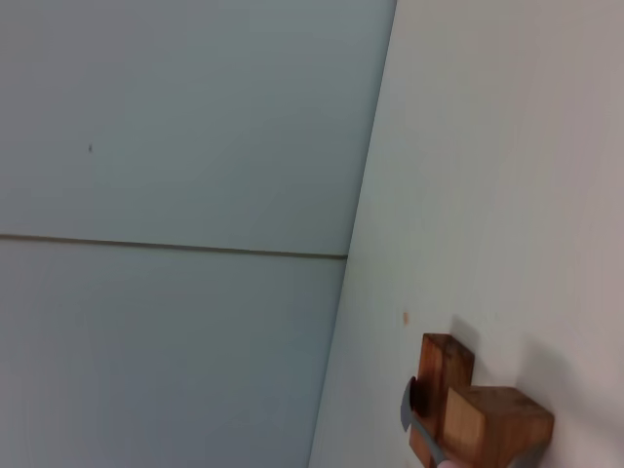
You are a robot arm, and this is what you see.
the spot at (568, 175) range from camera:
0.221 m
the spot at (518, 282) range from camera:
0.249 m
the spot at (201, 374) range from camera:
0.526 m
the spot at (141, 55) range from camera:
0.425 m
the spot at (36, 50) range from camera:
0.410 m
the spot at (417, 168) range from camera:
0.371 m
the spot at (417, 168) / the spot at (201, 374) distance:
0.282 m
